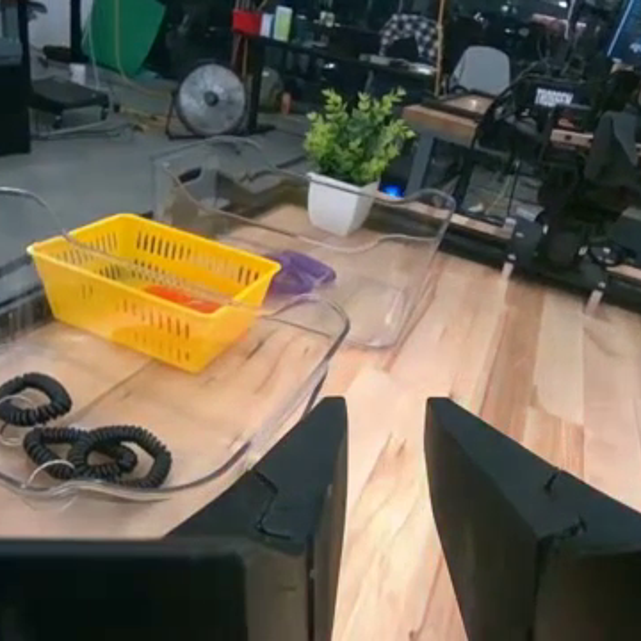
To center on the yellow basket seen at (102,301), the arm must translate left.
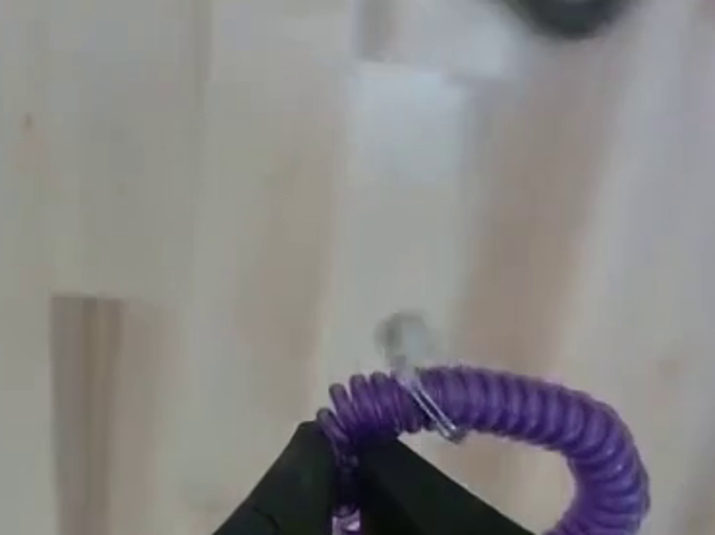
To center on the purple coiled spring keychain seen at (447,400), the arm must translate right.
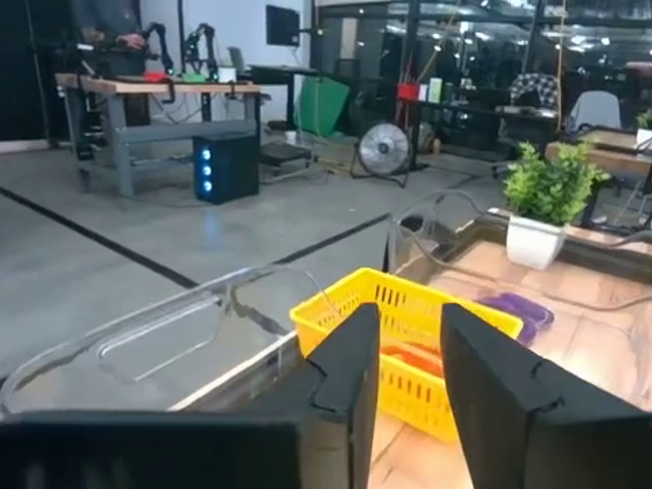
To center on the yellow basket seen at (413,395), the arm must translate right.
